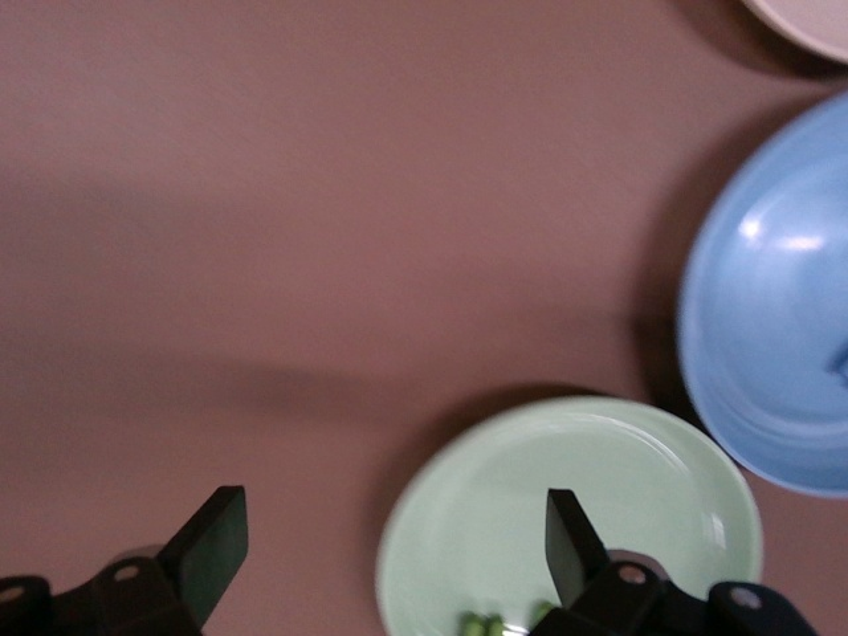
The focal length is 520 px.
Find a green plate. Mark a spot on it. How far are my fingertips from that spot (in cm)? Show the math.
Where the fingertips would meet: pixel (396, 517), depth ≈ 16.4 cm
Green plate: pixel (660, 493), depth ≈ 27.7 cm
Forward = object depth − fingertip depth = 27.7 − 16.4 = 11.3 cm
Right of the fingertips ≈ 13.6 cm
Down from the fingertips ≈ 3.0 cm
Straight-line distance = √(forward² + right² + down²) = √(11.3² + 13.6² + 3.0²) = 17.9 cm
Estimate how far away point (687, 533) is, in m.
0.28
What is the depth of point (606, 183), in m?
0.24
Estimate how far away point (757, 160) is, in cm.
22.2
